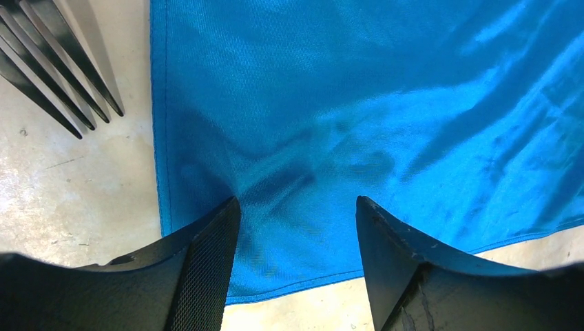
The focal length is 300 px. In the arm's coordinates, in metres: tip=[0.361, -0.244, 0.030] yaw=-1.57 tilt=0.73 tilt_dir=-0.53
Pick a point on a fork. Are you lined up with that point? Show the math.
Fork: pixel (62, 65)
Where the gripper would land if lowered straight down: (284, 194)
Offset right in the picture ≈ -0.089 m
Offset up in the picture ≈ 0.063 m
Picture right, in the arm's axes = (cos(yaw), sin(yaw)) = (cos(-1.57), sin(-1.57)) = (0.001, -1.000)
Picture up, in the arm's axes = (-sin(yaw), cos(yaw)) = (1.000, 0.001)
Move = offset right × picture right + offset up × picture up = -0.089 × (0.001, -1.000) + 0.063 × (1.000, 0.001) = (0.063, 0.089) m
Target = tip + move = (0.361, -0.244) + (0.063, 0.089) = (0.424, -0.155) m
Distance to move = √(0.063² + 0.089²) = 0.109 m
Lined up (within 0.02 m)? 0.109 ≥ 0.02, so no
